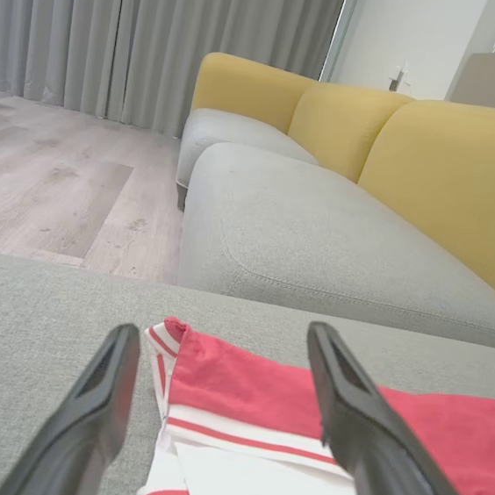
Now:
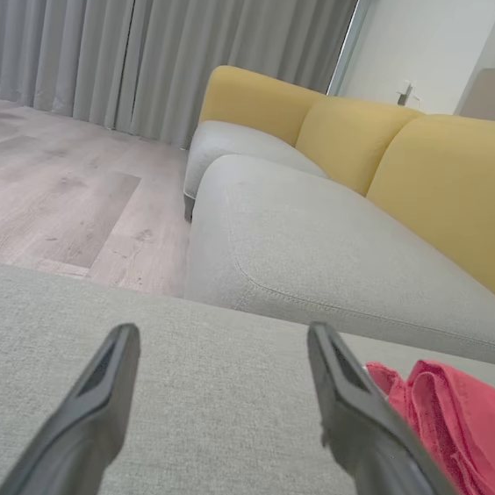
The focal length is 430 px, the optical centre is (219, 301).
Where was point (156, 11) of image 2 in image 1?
out of view
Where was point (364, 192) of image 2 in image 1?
[355, 178]
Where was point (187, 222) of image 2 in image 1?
[180, 211]
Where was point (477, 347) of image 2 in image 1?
[461, 329]
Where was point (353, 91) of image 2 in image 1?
[345, 77]
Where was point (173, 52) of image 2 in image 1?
[163, 39]
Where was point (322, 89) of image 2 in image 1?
[314, 74]
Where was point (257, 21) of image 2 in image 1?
[248, 7]
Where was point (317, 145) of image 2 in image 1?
[309, 132]
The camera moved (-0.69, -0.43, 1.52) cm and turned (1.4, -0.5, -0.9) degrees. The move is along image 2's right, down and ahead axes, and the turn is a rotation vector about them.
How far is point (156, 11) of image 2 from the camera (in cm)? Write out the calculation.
In image 1: out of view, so can't triangulate
Estimated depth ~ 300.7 cm
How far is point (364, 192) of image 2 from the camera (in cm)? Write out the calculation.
In image 1: (355, 178)
Lens distortion: small
Corrected for the turn = (355, 178) rotated by (-1.4, 0.5, 0.9) degrees = (360, 191)
Shift in x = 360 - 364 = -4 px, too small to triangulate
Estimated depth ~ 163.3 cm
